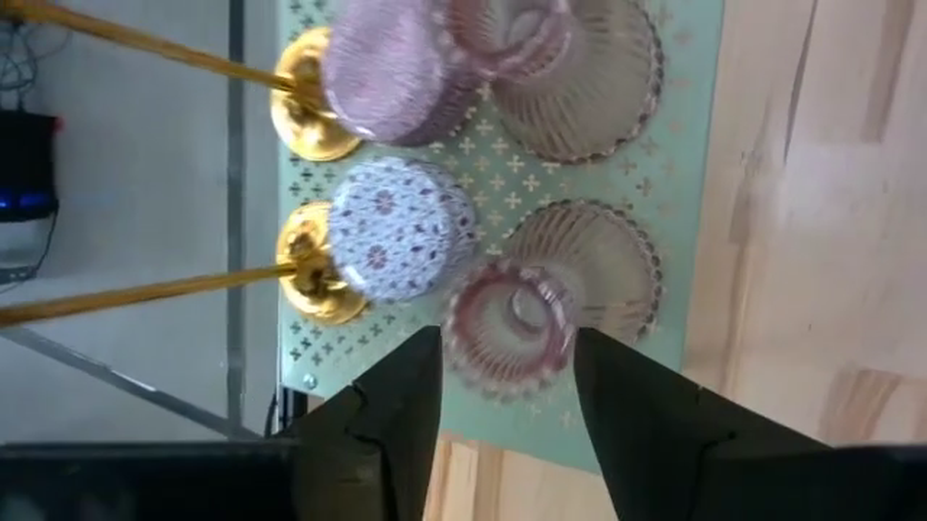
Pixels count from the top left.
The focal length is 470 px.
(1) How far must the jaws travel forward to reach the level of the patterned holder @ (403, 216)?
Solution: 97 mm
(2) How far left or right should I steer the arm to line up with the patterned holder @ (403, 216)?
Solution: 38 mm to the left
